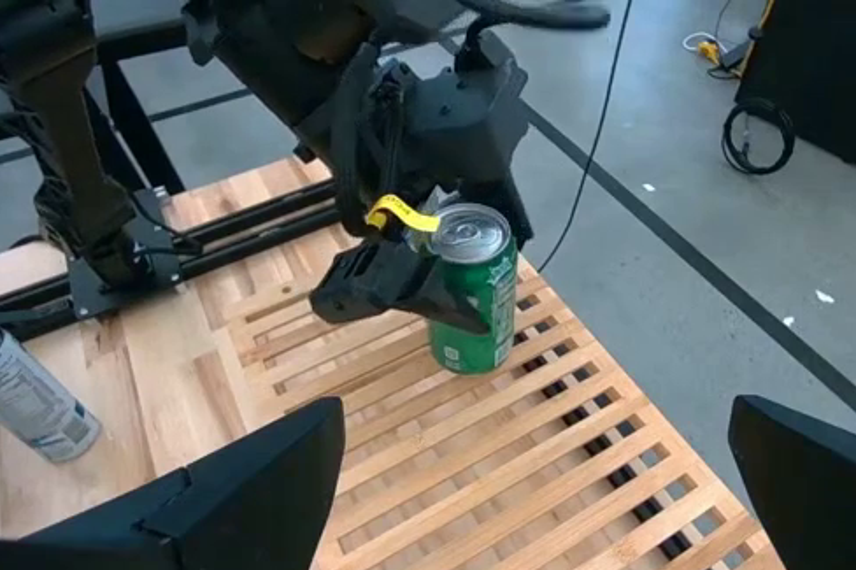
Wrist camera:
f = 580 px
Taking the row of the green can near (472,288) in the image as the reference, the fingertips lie below it.
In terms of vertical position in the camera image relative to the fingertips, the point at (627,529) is further down.
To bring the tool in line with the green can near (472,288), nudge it left.
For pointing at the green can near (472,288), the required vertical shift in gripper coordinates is down.
